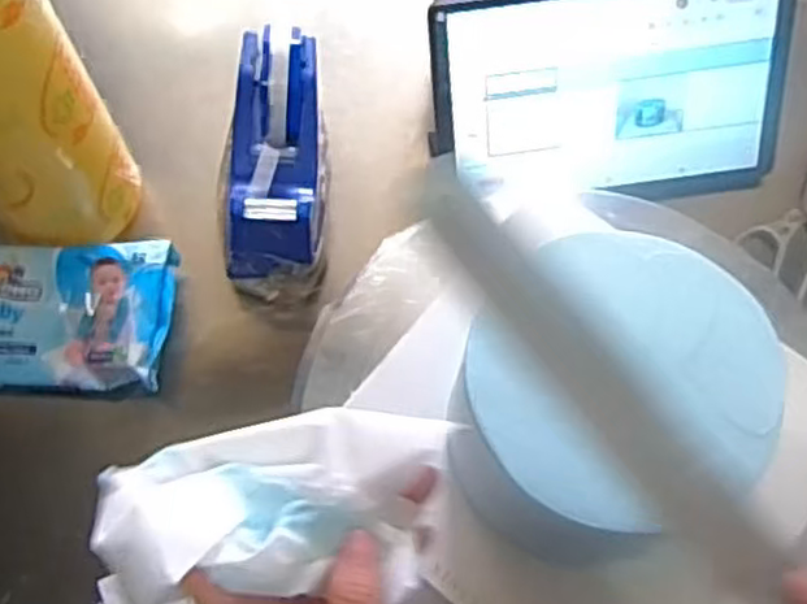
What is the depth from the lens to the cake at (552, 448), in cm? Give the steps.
Edges: (457, 386), (787, 386)
True span across the view ≈ 15.2 cm
Apparent span = 787 - 457 = 330 px
Focal length ≈ 910 px
Distance = focal length · true span / apparent span = 910 · 15.2 / 330 = 41.9 cm
